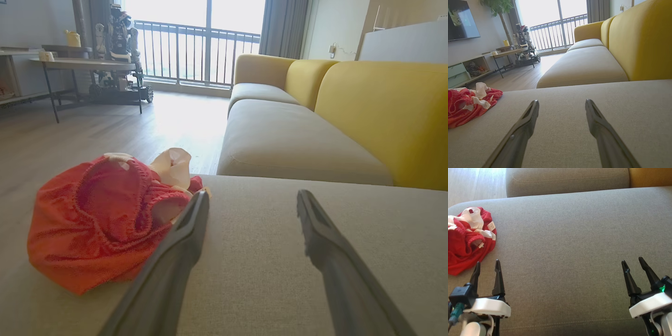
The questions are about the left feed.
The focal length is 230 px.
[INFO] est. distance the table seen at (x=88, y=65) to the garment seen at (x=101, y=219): 84.9 inches
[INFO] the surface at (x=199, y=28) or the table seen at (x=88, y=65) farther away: the surface at (x=199, y=28)
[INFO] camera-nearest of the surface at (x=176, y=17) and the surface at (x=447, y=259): the surface at (x=447, y=259)
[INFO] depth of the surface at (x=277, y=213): 14.8 inches
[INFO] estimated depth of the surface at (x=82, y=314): 9.1 inches
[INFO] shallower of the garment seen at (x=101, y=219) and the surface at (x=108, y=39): the garment seen at (x=101, y=219)
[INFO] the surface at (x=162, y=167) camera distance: 14.1 inches
